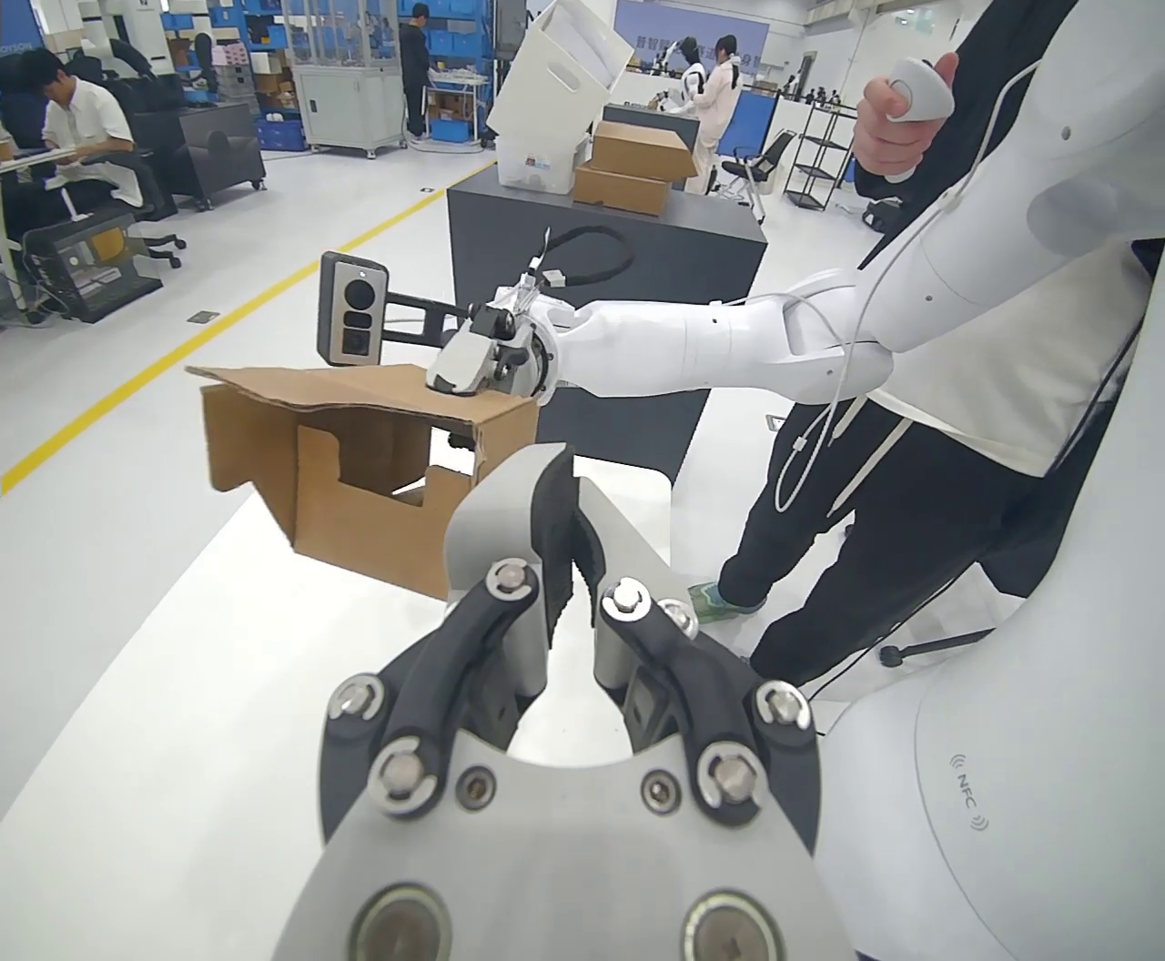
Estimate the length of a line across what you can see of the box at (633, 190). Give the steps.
Real size ≈ 21.4 cm
Endpoints: (575, 180), (667, 197)
Size in the image = √((667 − 575)² + (197 − 180)²) = 94 px
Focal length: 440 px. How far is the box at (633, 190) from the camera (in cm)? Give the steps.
Distance = focal length × real size / size in the image = 440 × 21.4 / 94 = 100.2 cm
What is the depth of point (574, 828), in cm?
5.6
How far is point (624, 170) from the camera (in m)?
0.954
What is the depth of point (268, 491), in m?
0.163
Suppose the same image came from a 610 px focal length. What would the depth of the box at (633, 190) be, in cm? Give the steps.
Distance = focal length × real size / size in the image = 610 × 21.4 / 94 = 138.9 cm
